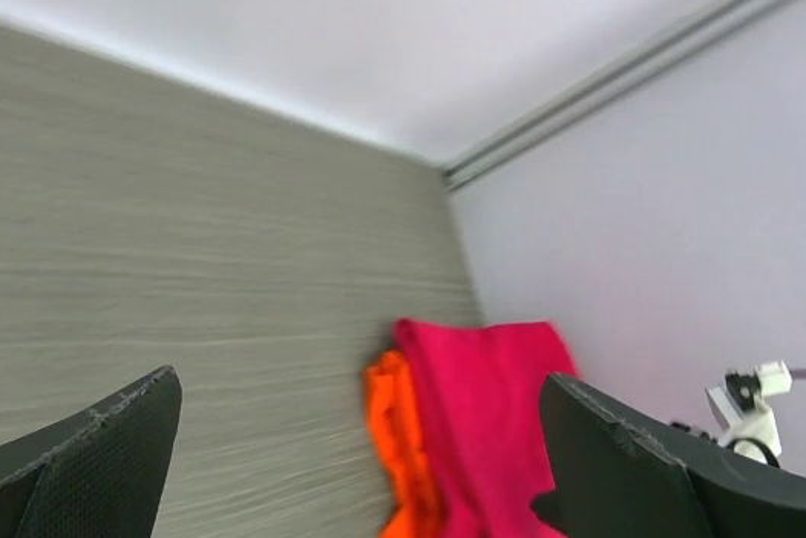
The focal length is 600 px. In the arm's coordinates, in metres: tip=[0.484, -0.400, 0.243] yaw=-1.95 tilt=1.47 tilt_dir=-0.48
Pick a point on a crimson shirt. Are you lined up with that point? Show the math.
Crimson shirt: at (489, 410)
Going straight down, the gripper lands at: (39, 527)
Offset right in the image ≈ 0.303 m
Offset up in the image ≈ 0.131 m
Image right, in the arm's axes = (cos(yaw), sin(yaw)) = (cos(-1.95), sin(-1.95)) = (-0.370, -0.929)
Image up, in the arm's axes = (-sin(yaw), cos(yaw)) = (0.929, -0.370)
Move = offset right * image right + offset up * image up = 0.303 * (-0.370, -0.929) + 0.131 * (0.929, -0.370) = (0.010, -0.330) m
New position = tip + move = (0.484, -0.400) + (0.010, -0.330) = (0.494, -0.730) m
Length of the move = sqrt(0.010^2 + (-0.330)^2) = 0.330 m
Lined up (within 0.02 m)? 0.330 >= 0.02, so no
